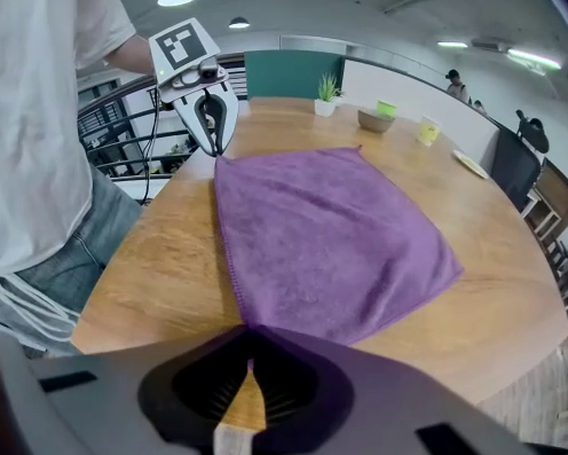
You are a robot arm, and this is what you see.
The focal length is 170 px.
How far from point (395, 122) is the towel near (324, 237)? (in m) Tell me briefly.
Answer:
The distance separating the towel near (324, 237) and point (395, 122) is roughly 0.747 metres.
Compute the depth of the towel near (324, 237) in camera coordinates. (in m) Tell me briefly.
Answer:
The depth of the towel near (324, 237) is 0.186 metres.
Can you tell how far point (395, 122) is from the camera? (in m) Tell me briefly.
Answer:
The range from the camera to point (395, 122) is 0.614 metres.
Who is nearer to the camera, point (365, 203) or point (203, 251)? Tell me briefly.
Answer:
Looking at point (365, 203) and point (203, 251), the camera sits closer to point (203, 251).
What's the distance to point (337, 296) from the camera position? (in m) Tell me briefly.
Answer:
Measured from the camera, point (337, 296) is 0.144 metres away.
